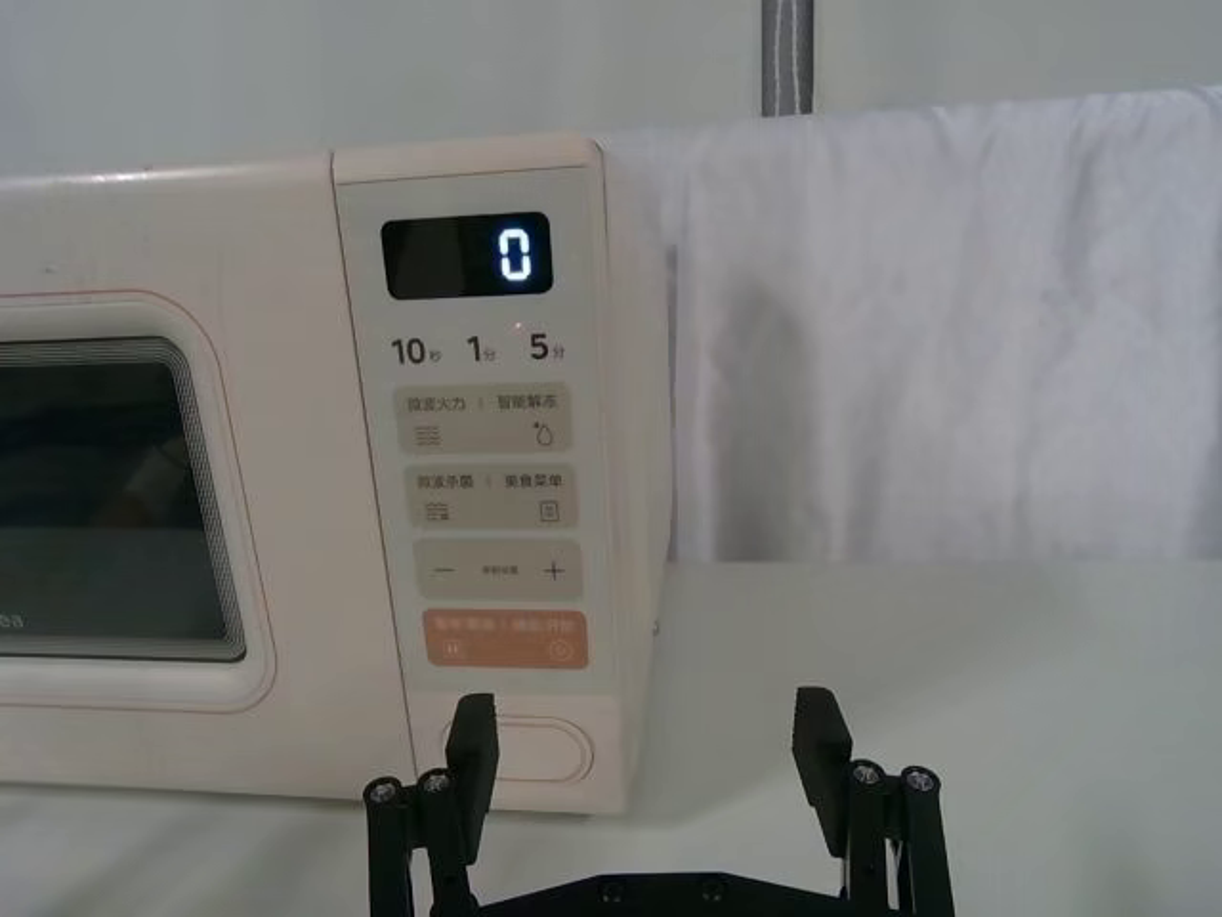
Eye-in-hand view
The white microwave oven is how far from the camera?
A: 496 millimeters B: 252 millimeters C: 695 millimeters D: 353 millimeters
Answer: B
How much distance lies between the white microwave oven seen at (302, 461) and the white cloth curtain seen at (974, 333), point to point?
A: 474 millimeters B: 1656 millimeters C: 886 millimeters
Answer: A
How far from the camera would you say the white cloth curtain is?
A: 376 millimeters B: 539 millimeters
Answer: B
